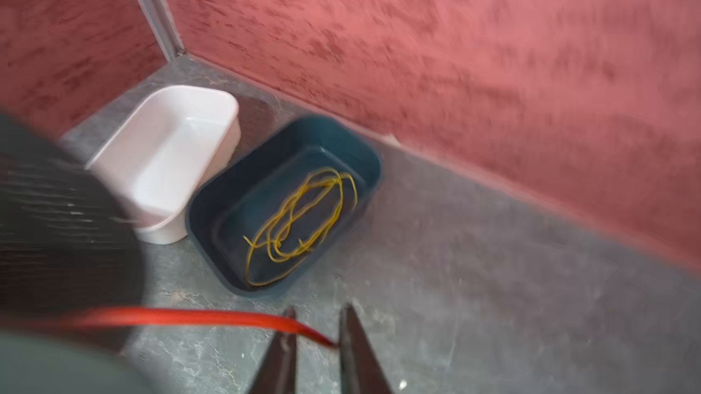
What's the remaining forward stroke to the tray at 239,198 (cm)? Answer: 27.9
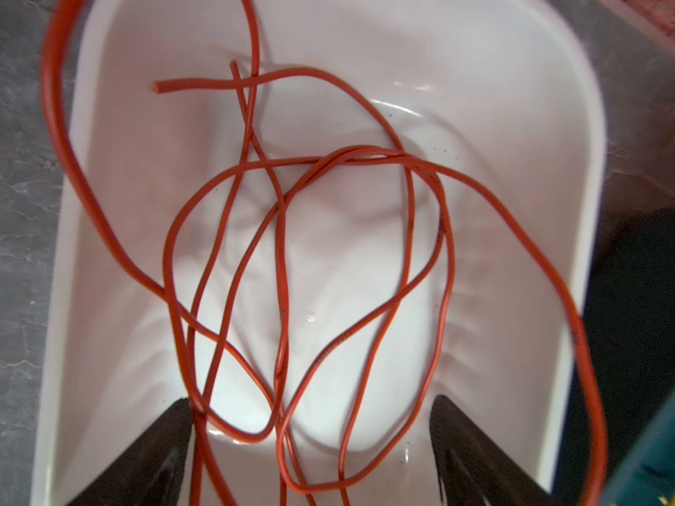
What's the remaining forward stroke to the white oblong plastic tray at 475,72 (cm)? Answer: 6.4
